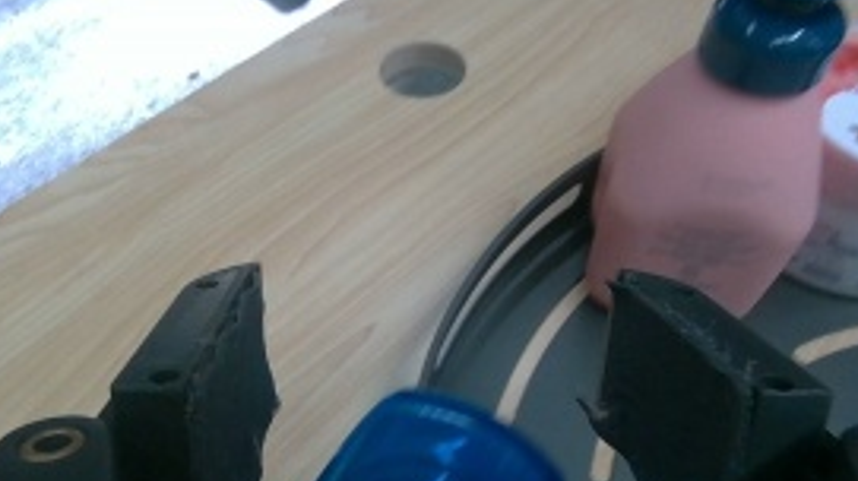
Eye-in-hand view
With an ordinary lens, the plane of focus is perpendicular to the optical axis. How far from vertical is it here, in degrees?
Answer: 52
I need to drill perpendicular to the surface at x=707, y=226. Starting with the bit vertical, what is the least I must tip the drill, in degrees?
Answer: 87
